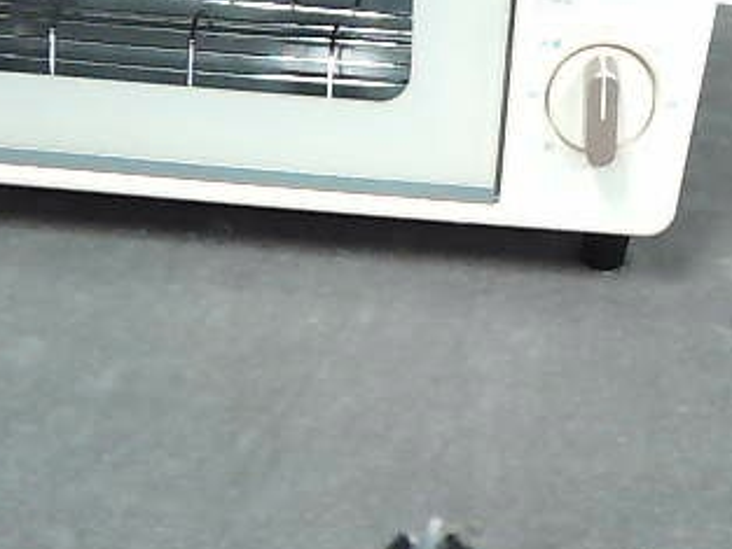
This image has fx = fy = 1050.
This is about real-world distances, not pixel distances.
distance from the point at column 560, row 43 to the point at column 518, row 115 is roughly 3 cm
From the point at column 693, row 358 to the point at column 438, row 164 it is 11 cm.
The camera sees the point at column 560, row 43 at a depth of 35 cm.
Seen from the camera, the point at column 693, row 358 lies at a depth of 37 cm.
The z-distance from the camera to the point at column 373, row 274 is 41 cm.
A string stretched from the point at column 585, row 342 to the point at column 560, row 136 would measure 7 cm.
